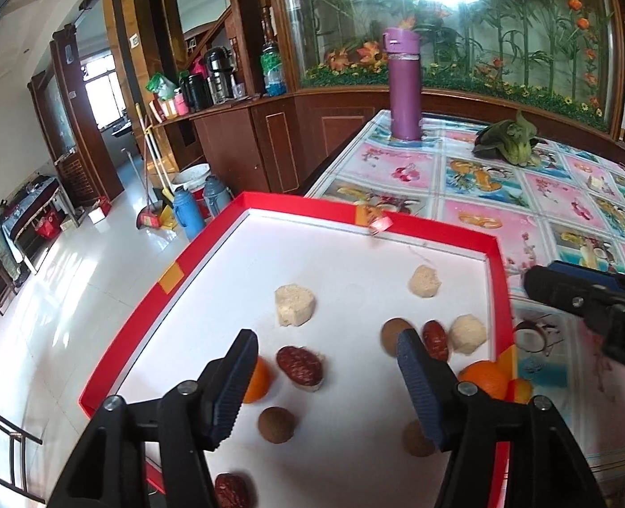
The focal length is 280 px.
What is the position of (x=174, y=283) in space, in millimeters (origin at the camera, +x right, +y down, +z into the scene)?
(-118, 24, 213)

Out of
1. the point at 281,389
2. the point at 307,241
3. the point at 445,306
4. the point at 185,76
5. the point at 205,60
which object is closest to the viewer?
the point at 281,389

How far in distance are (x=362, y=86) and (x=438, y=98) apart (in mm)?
359

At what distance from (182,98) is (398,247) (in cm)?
164.0

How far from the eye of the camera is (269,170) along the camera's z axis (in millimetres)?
1496

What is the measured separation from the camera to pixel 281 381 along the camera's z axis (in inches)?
6.22

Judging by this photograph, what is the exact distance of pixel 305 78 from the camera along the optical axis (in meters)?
1.234

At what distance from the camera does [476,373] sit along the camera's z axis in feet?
0.396

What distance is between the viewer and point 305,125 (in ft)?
4.478

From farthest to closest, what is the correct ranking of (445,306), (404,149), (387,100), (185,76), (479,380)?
(185,76) → (387,100) → (404,149) → (445,306) → (479,380)

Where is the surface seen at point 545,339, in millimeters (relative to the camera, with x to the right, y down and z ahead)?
(182, 65, 149)

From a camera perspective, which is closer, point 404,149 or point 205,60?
point 404,149

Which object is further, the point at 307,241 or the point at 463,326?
the point at 307,241

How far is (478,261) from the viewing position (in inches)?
8.52

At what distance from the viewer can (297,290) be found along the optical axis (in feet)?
0.638

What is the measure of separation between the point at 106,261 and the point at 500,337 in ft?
7.667

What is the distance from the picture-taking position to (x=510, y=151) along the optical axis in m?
0.349

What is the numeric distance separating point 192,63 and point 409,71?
1.780 m

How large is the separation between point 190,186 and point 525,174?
5.542 ft

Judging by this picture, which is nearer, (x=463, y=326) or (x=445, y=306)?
(x=463, y=326)

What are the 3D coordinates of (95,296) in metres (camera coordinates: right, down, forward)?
(-1.484, 0.268, 1.419)

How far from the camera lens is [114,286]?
146.0cm

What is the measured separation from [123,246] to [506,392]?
7.705 feet
